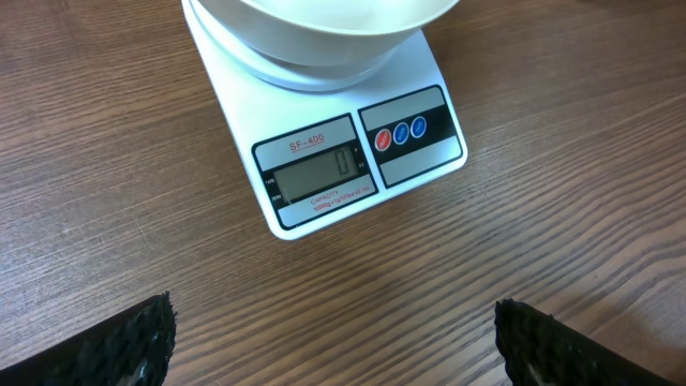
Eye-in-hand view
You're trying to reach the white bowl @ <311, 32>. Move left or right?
Should be left.
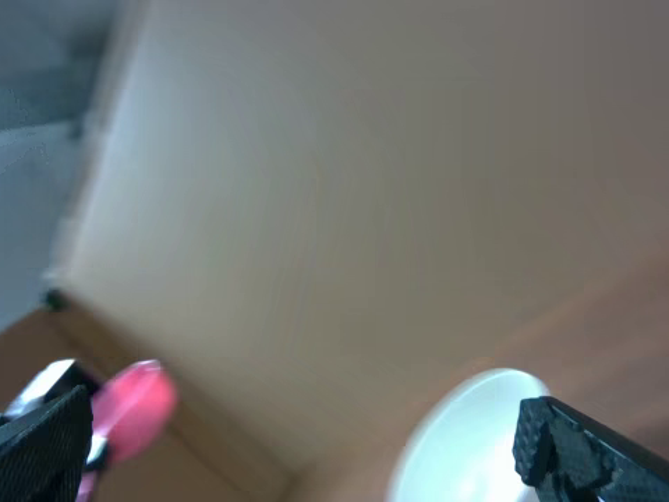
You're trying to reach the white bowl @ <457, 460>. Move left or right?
Should be right.
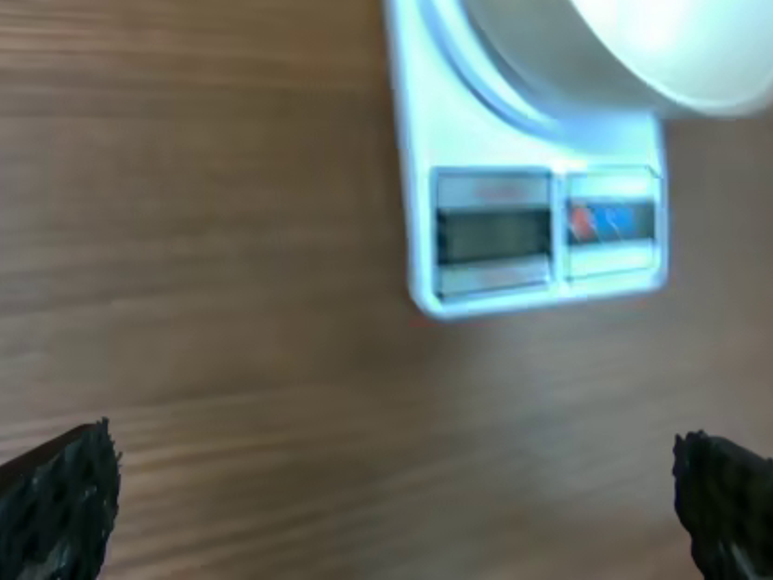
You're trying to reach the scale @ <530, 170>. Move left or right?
Should be right.
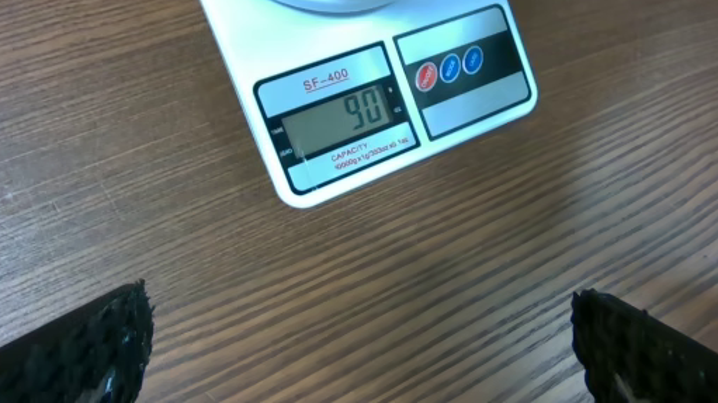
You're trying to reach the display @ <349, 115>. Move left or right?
Should be left.
